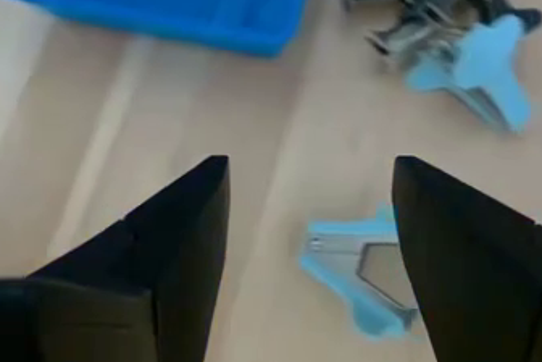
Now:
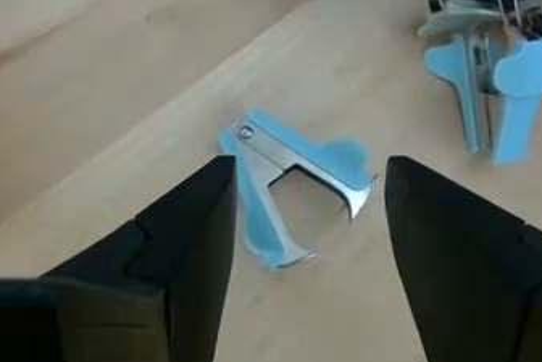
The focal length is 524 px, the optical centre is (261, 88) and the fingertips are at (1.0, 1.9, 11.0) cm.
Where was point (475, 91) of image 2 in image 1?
[462, 85]
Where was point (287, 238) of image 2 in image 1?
[397, 313]
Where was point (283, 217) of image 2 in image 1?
[386, 295]
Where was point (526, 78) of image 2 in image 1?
[485, 63]
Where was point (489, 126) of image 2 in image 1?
[491, 104]
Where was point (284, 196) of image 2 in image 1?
[376, 276]
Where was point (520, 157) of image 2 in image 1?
[531, 113]
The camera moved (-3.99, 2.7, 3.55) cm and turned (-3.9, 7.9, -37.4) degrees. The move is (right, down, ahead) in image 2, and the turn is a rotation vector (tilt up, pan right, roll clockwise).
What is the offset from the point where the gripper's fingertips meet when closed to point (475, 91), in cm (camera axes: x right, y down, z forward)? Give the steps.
Same point in image 1: (462, 85)
Lens distortion: small
With the camera's turn undone = (462, 85) rotated by (3.9, -7.9, 37.4) degrees = (360, 148)
Shift in x = 360 − 475 = -115 px
Pixels from centre = 360 − 261 = 99 px
Depth = (focal length × move right − pixels from centre × move ahead) ÷ shift = (524 × (-3.99) − 99 × 3.55) ÷ (-115) = (-2090.76 − 351.45) ÷ (-115) = -2442.21 ÷ (-115) = 21.2 cm
Right of the camera = (x − centre x) × depth ÷ focal length = (475 − 261) × 21.2 ÷ 524 = 8.7 cm
Down from the camera = (y − centre y) × depth ÷ focal length = (91 − 88) × 21.2 ÷ 524 = 0.1 cm
From the fingertips = (right, down, depth) − fingertips = (8.7, 0.1, 21.2) − (1.0, 1.9, 11.0) = (7.7, -1.8, 10.2) cm
Between the fingers? no
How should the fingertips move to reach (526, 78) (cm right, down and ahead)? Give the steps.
Same point in image 1: (485, 63)
Lens distortion: small
With the camera's turn undone = (485, 63) rotated by (3.9, -7.9, 37.4) degrees = (390, 144)
Shift in x = 390 − 526 = -136 px
Pixels from centre = 390 − 261 = 129 px
Depth = (focal length × move right − pixels from centre × move ahead) ÷ shift = (524 × (-3.99) − 129 × 3.55) ÷ (-136) = (-2090.76 − 457.95) ÷ (-136) = -2548.71 ÷ (-136) = 18.7 cm
Right of the camera = (x − centre x) × depth ÷ focal length = (526 − 261) × 18.7 ÷ 524 = 9.5 cm
Down from the camera = (y − centre y) × depth ÷ focal length = (78 − 88) × 18.7 ÷ 524 = -0.4 cm
From the fingertips = (right, down, depth) − fingertips = (9.5, -0.4, 18.7) − (1.0, 1.9, 11.0) = (8.5, -2.3, 7.7) cm
Between the fingers? no
